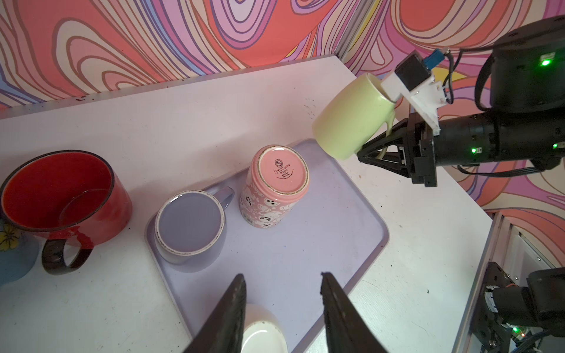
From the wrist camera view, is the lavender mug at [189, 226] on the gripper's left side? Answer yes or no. yes
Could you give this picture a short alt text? Robot arm handling mugs over a tray
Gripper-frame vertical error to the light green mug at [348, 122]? up: 2.2 centimeters
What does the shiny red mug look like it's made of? Glazed ceramic
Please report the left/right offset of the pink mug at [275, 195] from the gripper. left: 0.8 centimeters
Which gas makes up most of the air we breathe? Nitrogen
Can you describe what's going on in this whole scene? A black robotic arm is holding a pale green mug above a white table. Other mugs in several colours sit on and around a flat greyish-purple tray. Behind the table is a panel with swirling, colourful patterns.
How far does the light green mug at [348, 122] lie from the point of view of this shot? roughly 28.0 centimeters
